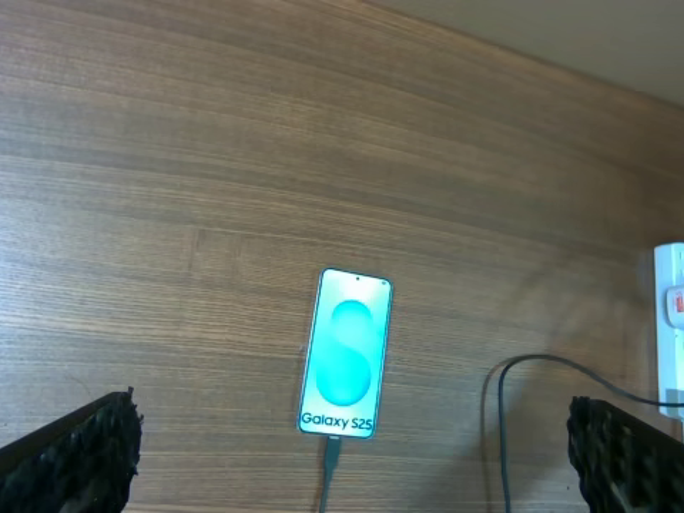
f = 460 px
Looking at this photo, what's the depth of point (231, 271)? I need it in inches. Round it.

16 in

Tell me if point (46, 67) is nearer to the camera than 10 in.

no

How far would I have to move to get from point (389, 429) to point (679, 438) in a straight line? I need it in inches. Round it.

14 in

